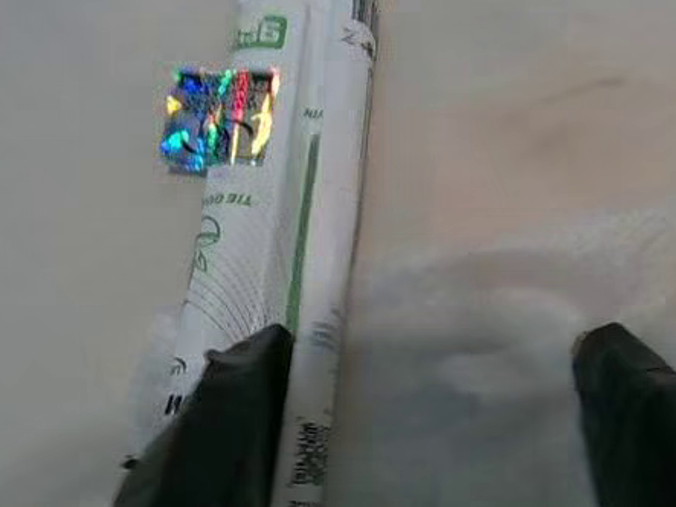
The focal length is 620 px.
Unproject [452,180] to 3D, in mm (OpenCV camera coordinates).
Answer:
(19, -12, 101)

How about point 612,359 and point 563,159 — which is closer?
point 612,359

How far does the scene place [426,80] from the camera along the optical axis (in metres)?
0.129

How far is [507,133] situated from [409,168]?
0.085 feet

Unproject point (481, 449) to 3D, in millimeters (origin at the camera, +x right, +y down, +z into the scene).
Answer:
(22, 30, 93)

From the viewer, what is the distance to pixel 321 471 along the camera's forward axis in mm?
89

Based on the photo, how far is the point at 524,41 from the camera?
125 mm

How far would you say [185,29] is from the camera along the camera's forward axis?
140 millimetres

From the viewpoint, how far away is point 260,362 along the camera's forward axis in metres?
0.084

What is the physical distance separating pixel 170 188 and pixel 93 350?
3.4cm

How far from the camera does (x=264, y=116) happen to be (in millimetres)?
118

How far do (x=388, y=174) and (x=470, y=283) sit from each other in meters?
0.025

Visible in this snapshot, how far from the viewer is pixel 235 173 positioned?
4.53 inches

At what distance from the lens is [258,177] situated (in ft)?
0.373

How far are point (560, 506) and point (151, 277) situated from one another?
8.2 cm

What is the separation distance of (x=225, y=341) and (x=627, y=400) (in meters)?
0.062

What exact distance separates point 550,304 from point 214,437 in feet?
0.183

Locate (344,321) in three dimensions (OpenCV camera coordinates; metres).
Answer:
(0.001, 0.011, 0.103)

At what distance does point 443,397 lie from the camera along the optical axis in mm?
98

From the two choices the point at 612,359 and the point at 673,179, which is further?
the point at 673,179
